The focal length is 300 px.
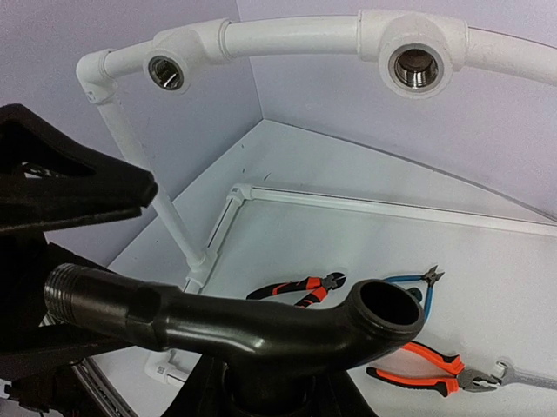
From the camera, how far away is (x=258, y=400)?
0.070m

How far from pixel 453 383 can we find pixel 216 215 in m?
0.520

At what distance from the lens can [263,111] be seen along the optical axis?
824mm

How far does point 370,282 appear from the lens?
0.234 feet

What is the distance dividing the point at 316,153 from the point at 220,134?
0.803 ft

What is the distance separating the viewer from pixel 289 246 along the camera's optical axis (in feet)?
1.727

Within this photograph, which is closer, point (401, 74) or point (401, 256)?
point (401, 74)

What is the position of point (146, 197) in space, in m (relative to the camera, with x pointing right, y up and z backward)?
(-0.031, 0.003, -0.070)

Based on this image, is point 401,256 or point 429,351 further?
point 401,256

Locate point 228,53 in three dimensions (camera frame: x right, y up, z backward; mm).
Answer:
(-29, 104, -180)

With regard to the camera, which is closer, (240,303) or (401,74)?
(240,303)

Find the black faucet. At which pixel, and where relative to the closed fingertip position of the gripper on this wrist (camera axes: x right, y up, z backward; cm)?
[261,326], offset (-0.2, 2.4, 2.6)

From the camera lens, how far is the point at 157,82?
0.584ft

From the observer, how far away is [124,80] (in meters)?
0.465

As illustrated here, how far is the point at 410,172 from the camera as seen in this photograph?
0.596 metres

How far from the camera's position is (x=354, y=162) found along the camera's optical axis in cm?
64.1

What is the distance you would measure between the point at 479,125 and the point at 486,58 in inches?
17.97

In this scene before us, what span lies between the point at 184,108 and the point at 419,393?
0.679 m
